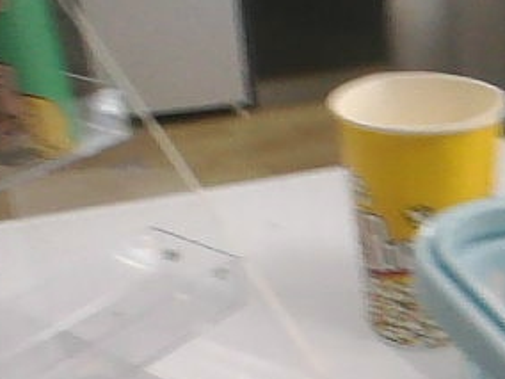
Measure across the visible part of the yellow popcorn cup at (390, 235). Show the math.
Actual size ≈ 19.5 cm
Edge pixels: (371, 325), (426, 71)
Apparent size = √((426 - 371)² + (325 - 71)²) = 260 px
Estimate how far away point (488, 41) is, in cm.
173.1
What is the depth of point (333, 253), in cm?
80.3
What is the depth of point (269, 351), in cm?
67.4
